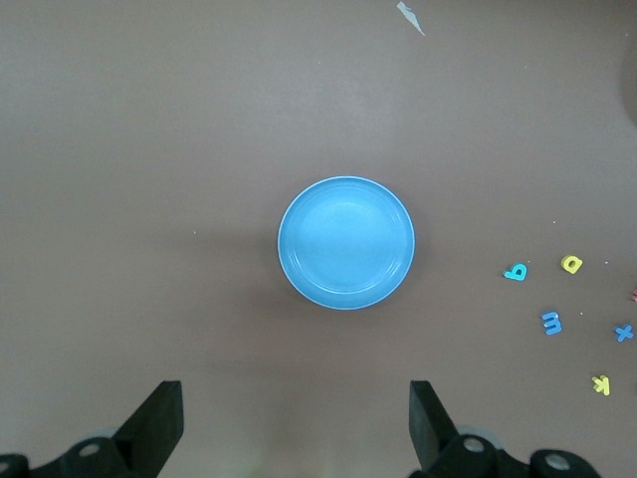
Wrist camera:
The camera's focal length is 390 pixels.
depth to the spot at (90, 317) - 60.0 cm
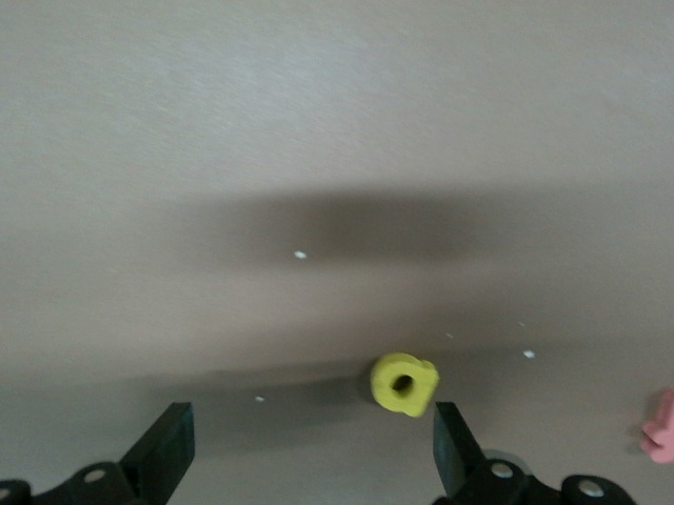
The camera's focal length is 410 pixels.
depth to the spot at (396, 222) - 16.4 cm
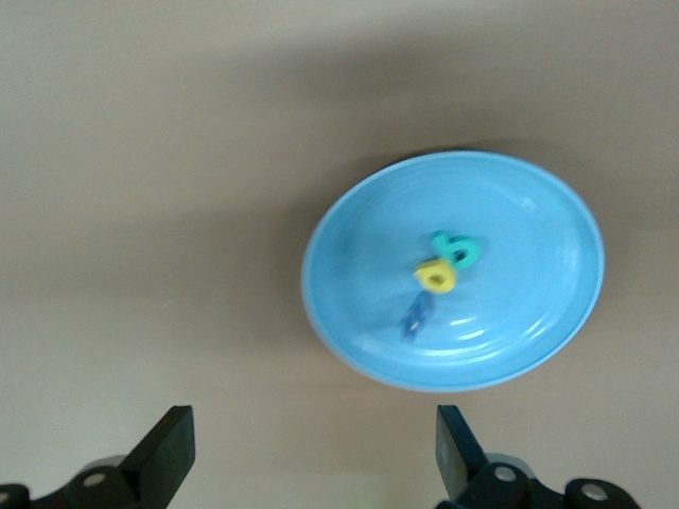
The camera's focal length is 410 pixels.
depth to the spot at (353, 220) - 26.7 cm
